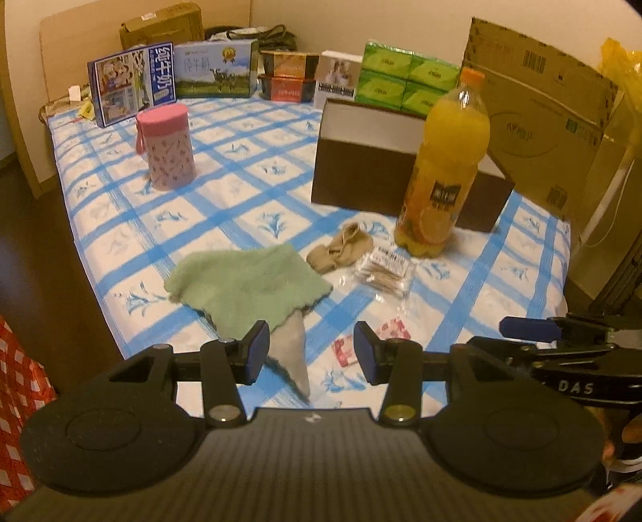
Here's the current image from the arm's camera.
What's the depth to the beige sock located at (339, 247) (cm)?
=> I'd say 39.5 cm.
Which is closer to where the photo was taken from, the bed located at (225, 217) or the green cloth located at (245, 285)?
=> The green cloth is closer.
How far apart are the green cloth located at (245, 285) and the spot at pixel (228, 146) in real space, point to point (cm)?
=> Straight line: 41.4 cm.
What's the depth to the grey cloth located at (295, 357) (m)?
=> Estimated at 0.267 m.
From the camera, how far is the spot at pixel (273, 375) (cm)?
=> Maybe 27.8 cm.
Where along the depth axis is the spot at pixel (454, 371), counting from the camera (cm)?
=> Depth: 7.8 cm.
